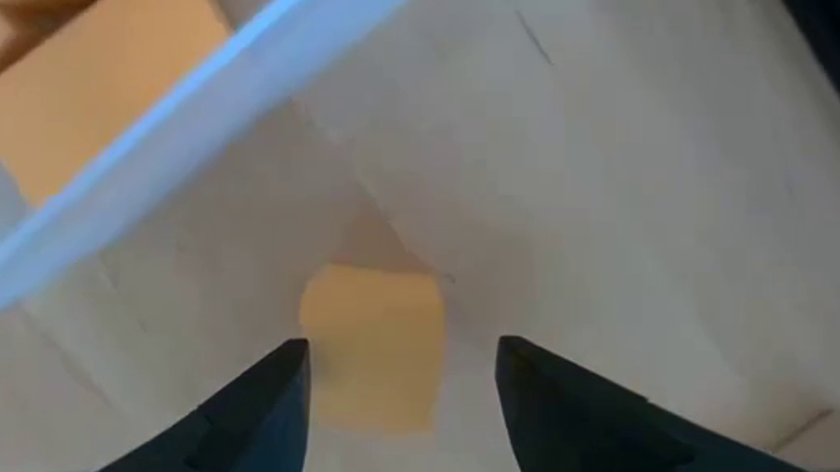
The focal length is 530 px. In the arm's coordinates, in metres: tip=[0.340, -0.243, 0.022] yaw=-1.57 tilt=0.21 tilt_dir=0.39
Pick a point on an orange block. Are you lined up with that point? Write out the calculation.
Orange block: at (372, 346)
Going straight down, the gripper lands at: (407, 348)
Gap right in the image ≈ -0.008 m
Gap up in the image ≈ 0.001 m
Image right, in the arm's axes = (cos(yaw), sin(yaw)) = (cos(-1.57), sin(-1.57)) = (0.001, -1.000)
Image up, in the arm's axes = (-sin(yaw), cos(yaw)) = (1.000, 0.001)
Move = gap right * image right + gap up * image up = -0.008 * (0.001, -1.000) + 0.001 * (1.000, 0.001) = (0.001, 0.008) m
Goal = tip + move = (0.340, -0.243) + (0.001, 0.008) = (0.341, -0.235) m
Distance to move = sqrt(0.001^2 + 0.008^2) = 0.008 m
Lined up (within 0.02 m)? 0.008 < 0.02, so yes
